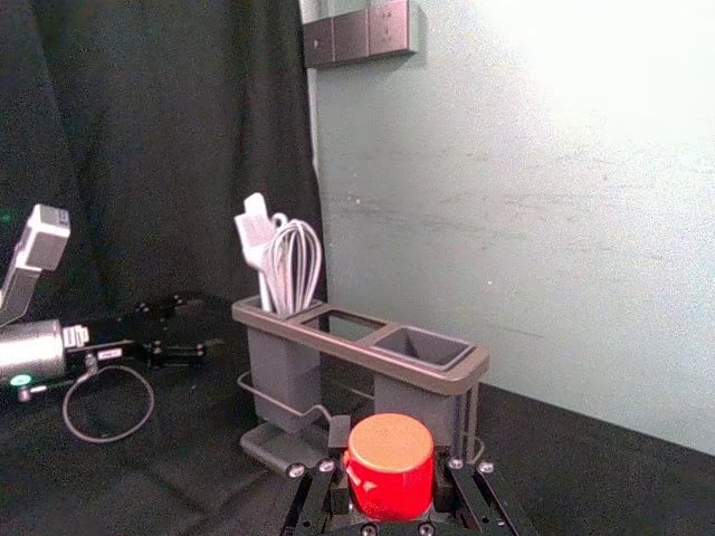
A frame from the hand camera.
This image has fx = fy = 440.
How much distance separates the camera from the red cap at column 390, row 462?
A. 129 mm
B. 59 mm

A. 129 mm

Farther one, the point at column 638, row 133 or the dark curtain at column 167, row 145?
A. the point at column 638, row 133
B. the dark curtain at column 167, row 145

B. the dark curtain at column 167, row 145

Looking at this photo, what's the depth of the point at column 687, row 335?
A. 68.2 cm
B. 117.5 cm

A. 68.2 cm

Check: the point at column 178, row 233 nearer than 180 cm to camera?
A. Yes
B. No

A. Yes

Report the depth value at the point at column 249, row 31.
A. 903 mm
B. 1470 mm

A. 903 mm

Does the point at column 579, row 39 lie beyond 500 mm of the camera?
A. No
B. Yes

B. Yes

